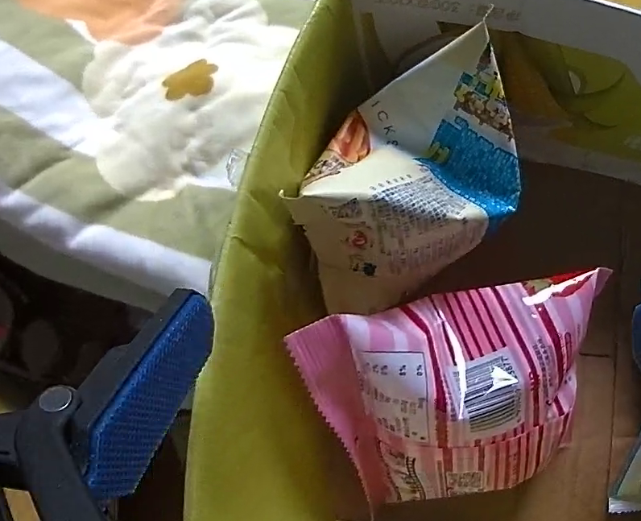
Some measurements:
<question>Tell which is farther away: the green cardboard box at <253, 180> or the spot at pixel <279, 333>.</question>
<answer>The spot at pixel <279, 333> is more distant.</answer>
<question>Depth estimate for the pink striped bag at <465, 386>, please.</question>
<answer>The camera is 6.9 in from the pink striped bag at <465, 386>.</answer>
